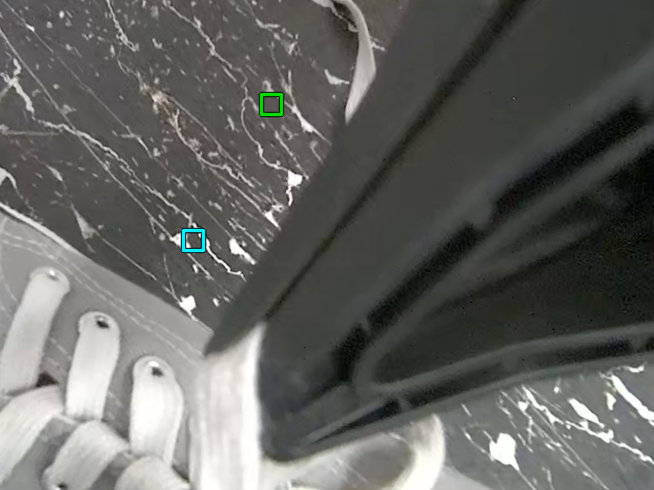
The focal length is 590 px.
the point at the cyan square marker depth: 7.7 inches
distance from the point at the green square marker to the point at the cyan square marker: 2.8 inches
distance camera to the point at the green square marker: 9.5 inches
